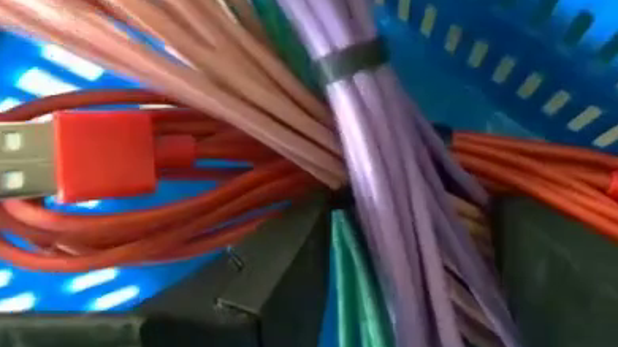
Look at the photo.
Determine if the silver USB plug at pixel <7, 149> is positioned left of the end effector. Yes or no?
Yes

